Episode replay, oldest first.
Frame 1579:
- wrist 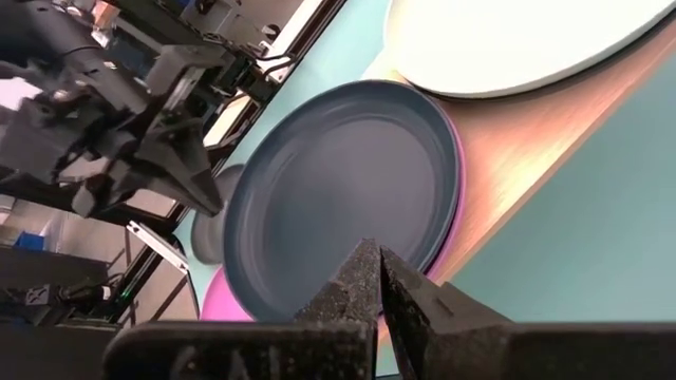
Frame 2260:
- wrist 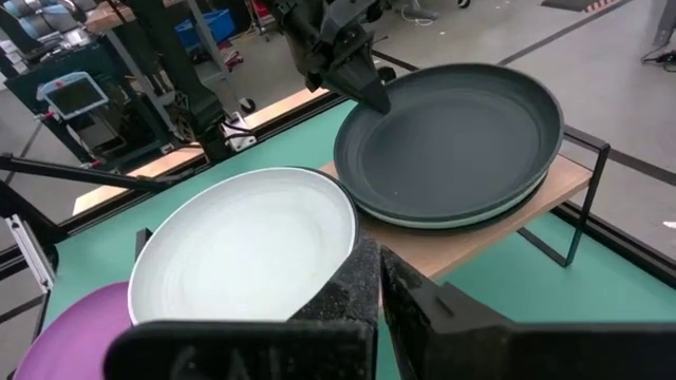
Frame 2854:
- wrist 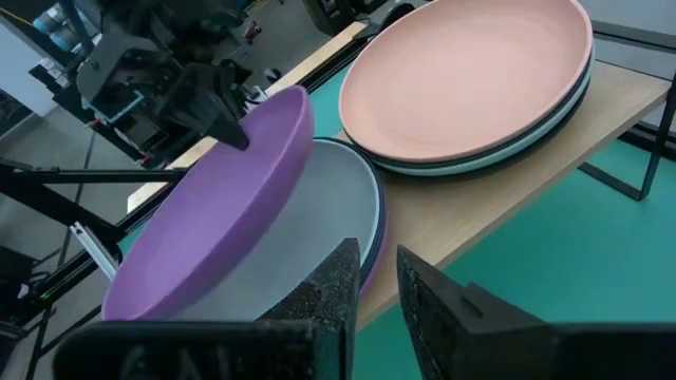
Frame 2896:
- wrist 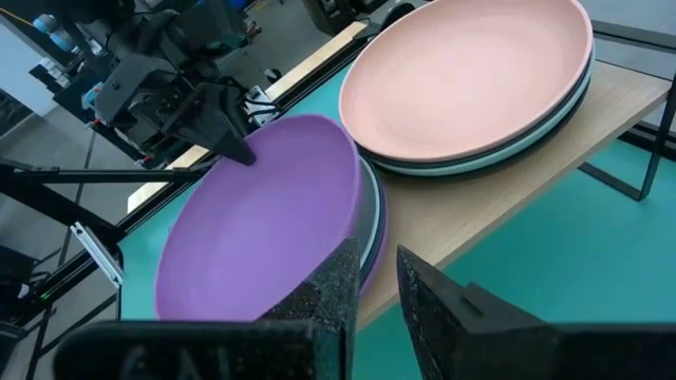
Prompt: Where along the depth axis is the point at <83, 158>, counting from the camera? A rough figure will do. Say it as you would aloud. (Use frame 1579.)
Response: twenty-seven centimetres

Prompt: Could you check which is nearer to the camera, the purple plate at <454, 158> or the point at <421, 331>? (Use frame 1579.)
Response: the point at <421, 331>

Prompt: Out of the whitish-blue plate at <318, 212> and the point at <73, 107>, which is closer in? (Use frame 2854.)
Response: the whitish-blue plate at <318, 212>

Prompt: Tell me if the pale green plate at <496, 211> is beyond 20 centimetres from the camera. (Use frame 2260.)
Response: yes

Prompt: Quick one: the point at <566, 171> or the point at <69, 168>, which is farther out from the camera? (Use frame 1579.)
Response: the point at <566, 171>

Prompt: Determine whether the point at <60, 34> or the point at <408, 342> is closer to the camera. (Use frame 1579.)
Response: the point at <408, 342>

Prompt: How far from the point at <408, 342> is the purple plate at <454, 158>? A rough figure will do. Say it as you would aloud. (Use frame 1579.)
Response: sixteen centimetres

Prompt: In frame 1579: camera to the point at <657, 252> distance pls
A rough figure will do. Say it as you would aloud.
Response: twenty-six centimetres

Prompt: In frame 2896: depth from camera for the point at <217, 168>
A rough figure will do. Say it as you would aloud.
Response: thirty-three centimetres

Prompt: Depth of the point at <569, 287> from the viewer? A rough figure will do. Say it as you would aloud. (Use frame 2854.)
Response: thirty-one centimetres

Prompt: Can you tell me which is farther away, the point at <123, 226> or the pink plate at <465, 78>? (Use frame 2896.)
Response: the point at <123, 226>

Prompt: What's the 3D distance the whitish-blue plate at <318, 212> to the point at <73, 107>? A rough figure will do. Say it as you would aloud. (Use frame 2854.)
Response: two hundred fifty-three centimetres

